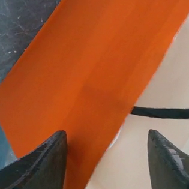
Prompt: closer one? point <15, 45> / point <65, 160>
Response: point <65, 160>

Prompt: What distance separates point <40, 178> from the camera, in inches?
Response: 3.5 inches

Prompt: Which of the two, point <40, 32> or point <20, 162>, is further from the camera?
Response: point <40, 32>

Prompt: Please tell me the depth of point <157, 134> as seen from the camera. I need it in inches.
Response: 5.2 inches

Prompt: Quick check: how far is point <32, 19> from point <40, 178>, in inches?
Response: 12.1 inches

Prompt: Distance of point <32, 19> from camera < 21 inches? Answer yes or no.
Response: yes

Prompt: Kindly provide the distance between point <65, 160> and point <157, 134>. I need it in inches.
Response: 1.9 inches

Prompt: Roughly how far is point <40, 32> from point <15, 45> in the actual scene, in inches?
Response: 1.7 inches

